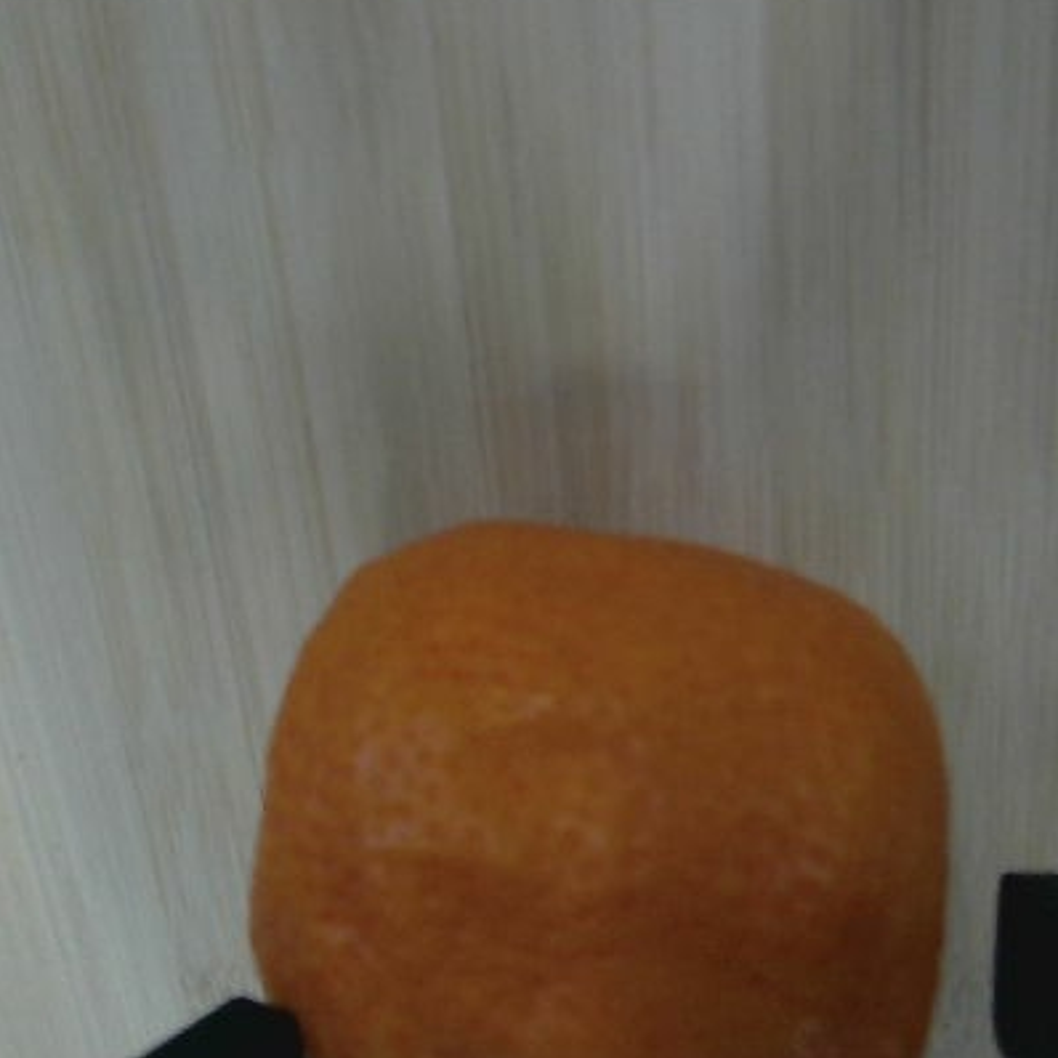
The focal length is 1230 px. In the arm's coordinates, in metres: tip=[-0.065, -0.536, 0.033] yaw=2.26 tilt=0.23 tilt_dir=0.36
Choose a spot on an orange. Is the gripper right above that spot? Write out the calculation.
Orange: at (604, 822)
Spot straight below the gripper: (611, 806)
Offset right in the picture: about -0.001 m
Offset up in the picture: about 0.037 m
Picture right, in the arm's axes = (cos(yaw), sin(yaw)) = (cos(2.26), sin(2.26)) = (-0.636, 0.772)
Picture up, in the arm's axes = (-sin(yaw), cos(yaw)) = (-0.772, -0.636)
Move = offset right * picture right + offset up * picture up = -0.001 * (-0.636, 0.772) + 0.037 * (-0.772, -0.636) = (-0.028, -0.024) m
Target = tip + move = (-0.065, -0.536) + (-0.028, -0.024) = (-0.093, -0.560) m
Length of the move = sqrt((-0.028)^2 + (-0.024)^2) = 0.037 m
Lined up (within 0.02 m)? 0.037 >= 0.02, so no
